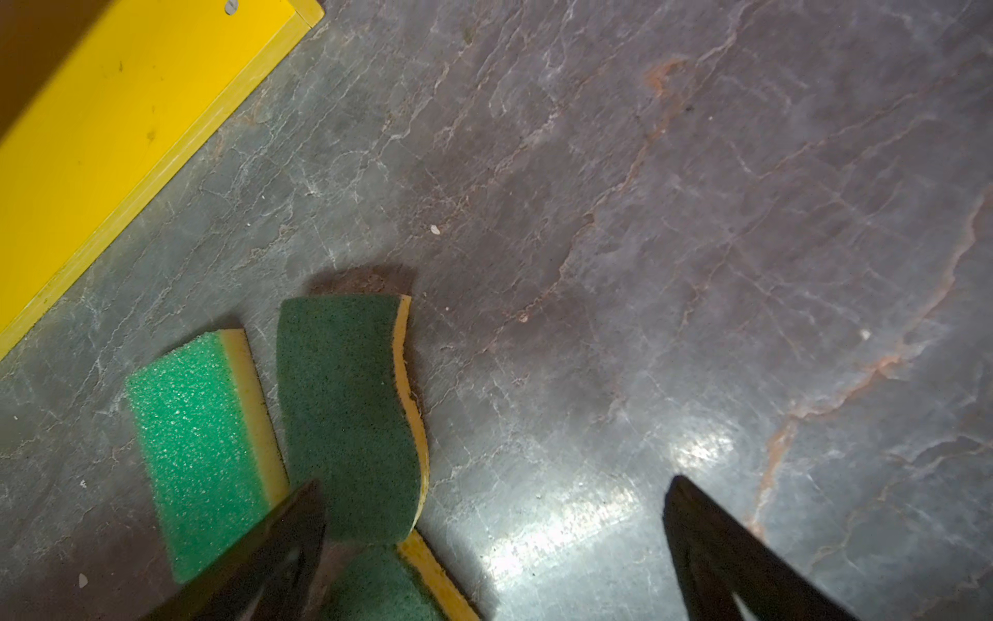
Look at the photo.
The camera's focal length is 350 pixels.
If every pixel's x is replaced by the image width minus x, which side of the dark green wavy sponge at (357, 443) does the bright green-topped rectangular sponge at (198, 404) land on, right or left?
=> Right.
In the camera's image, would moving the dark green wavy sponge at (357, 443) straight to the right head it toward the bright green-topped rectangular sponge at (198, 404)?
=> No.
